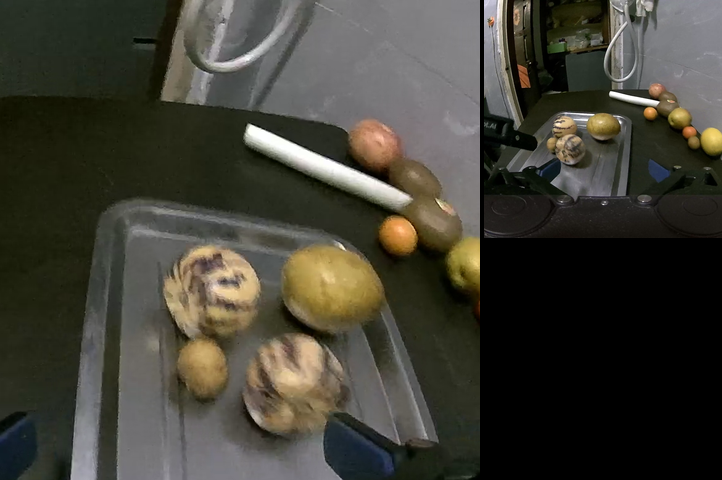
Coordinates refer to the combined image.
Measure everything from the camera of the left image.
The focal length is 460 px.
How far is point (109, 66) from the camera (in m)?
1.006
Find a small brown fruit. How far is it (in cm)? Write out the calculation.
Position in the image: (202, 369)
Endpoints: (182, 347), (223, 388)
Size in pixels = sqrt((223 - 182)**2 + (388 - 347)**2) = 58 px
Real size ~ 3.0 cm
Distance from the camera = focal length * real size / size in pixels = 460 * 3.0 / 58 = 23.8 cm
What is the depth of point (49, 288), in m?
0.268
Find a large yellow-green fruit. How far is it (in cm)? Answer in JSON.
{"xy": [332, 287], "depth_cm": 26.1}
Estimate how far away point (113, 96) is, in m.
1.071
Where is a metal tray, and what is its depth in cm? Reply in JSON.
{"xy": [90, 341], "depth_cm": 23.0}
